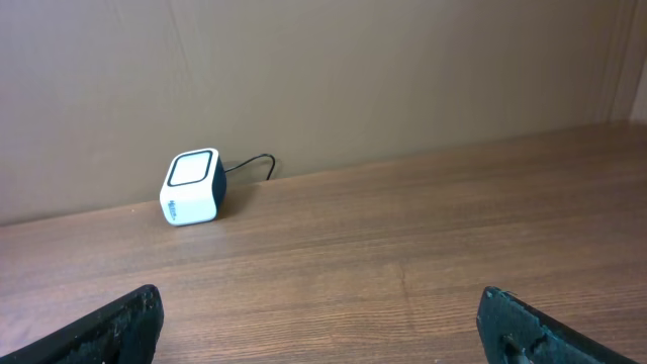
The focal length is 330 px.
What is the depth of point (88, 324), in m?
0.068
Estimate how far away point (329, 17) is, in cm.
53.1
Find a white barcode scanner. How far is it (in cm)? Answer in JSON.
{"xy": [194, 187], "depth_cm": 52.4}
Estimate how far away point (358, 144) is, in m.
0.627
